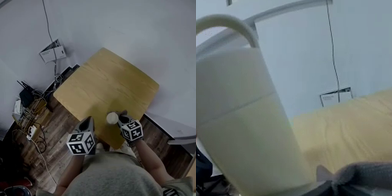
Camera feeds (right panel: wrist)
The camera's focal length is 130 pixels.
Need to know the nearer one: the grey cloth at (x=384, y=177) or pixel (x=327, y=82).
the grey cloth at (x=384, y=177)
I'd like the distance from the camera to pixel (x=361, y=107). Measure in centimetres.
37.6 centimetres
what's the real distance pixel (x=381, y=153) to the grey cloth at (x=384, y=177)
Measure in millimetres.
120 millimetres
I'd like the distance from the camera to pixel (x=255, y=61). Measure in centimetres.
7.9 centimetres
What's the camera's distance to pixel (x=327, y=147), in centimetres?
23.8 centimetres
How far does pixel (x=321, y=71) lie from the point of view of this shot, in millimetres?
1056 millimetres
